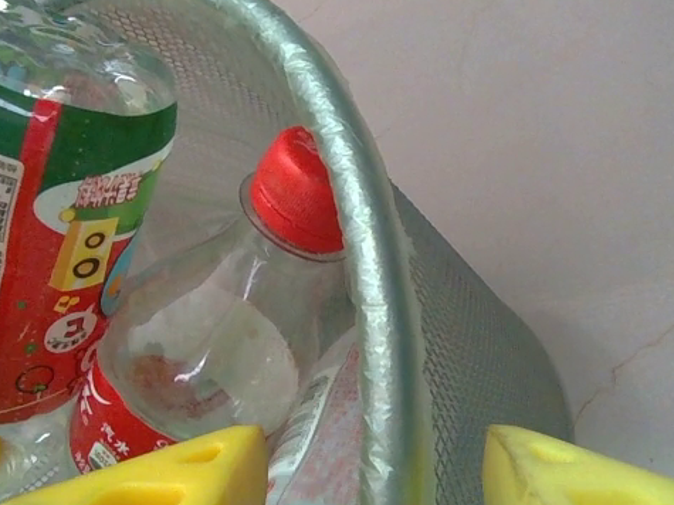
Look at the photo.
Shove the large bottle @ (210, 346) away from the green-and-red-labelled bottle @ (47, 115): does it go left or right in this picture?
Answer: Right
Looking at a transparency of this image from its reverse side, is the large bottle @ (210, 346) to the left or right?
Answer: Right
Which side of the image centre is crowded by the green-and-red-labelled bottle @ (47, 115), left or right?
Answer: Left
